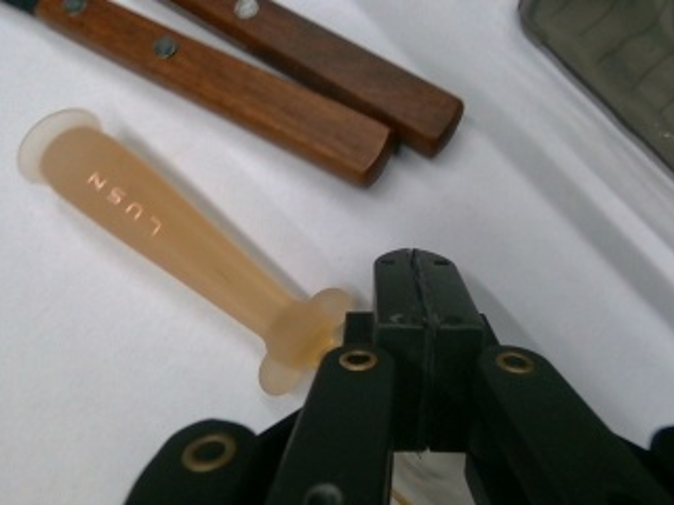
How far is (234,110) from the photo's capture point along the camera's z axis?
0.363 ft

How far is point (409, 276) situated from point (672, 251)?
76 millimetres

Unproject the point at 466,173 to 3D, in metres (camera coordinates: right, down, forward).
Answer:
(0.034, -0.020, 0.116)

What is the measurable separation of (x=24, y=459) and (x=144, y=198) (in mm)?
63

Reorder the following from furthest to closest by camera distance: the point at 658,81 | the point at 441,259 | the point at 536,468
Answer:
the point at 658,81, the point at 441,259, the point at 536,468

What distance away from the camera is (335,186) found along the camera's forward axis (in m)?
0.116

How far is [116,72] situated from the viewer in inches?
4.89

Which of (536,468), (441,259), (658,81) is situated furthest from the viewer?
(658,81)

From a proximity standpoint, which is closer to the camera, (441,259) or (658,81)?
(441,259)

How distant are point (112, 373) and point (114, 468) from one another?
0.067 feet

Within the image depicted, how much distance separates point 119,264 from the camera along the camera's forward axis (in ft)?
0.370

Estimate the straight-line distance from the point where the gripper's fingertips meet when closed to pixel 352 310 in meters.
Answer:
0.015

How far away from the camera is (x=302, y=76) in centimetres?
11.5

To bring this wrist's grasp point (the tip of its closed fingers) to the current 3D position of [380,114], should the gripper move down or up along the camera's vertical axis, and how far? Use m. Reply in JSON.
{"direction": "up", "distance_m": 0.042}

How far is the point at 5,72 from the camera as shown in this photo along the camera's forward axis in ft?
0.412

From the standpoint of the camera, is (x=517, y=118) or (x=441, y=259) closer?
(x=441, y=259)

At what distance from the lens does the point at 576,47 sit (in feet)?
0.384

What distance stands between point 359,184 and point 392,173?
0.013m

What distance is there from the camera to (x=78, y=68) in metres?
0.125

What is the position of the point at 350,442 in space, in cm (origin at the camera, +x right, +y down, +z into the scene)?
(0.2, 2.2, 5.3)

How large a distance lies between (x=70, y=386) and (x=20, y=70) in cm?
8.4

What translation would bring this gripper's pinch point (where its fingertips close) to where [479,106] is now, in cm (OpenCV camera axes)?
(2.3, -4.8, 0.9)

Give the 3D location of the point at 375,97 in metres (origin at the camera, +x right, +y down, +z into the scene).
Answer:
(0.010, -0.037, 0.110)

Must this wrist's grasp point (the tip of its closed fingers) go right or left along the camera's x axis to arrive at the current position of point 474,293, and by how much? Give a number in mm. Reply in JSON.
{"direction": "right", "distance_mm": 18}

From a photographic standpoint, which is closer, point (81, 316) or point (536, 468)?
point (536, 468)

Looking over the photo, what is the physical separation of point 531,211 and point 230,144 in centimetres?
7.9

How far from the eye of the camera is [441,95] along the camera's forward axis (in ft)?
0.359
